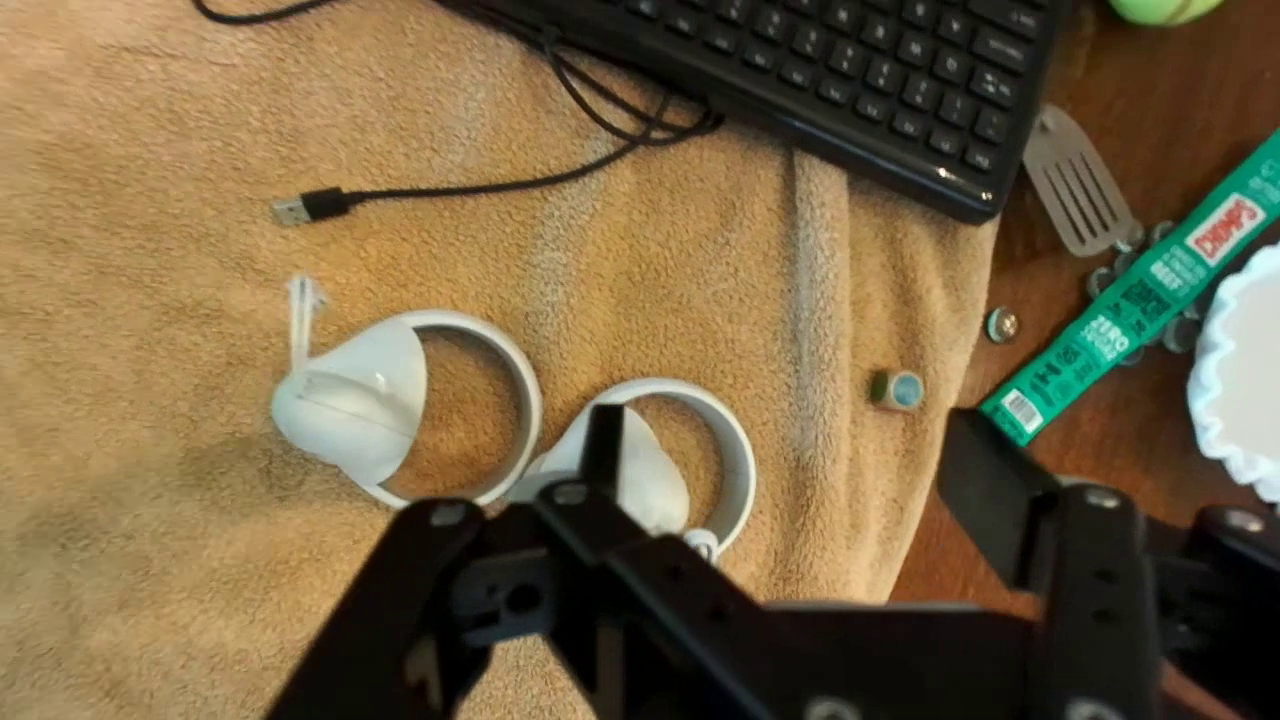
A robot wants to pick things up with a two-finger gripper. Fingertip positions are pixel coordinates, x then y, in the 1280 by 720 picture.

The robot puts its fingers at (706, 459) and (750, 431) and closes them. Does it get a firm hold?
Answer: Yes

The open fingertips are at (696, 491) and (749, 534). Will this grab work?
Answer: Yes

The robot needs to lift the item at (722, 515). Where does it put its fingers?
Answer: [[693, 442], [744, 405]]

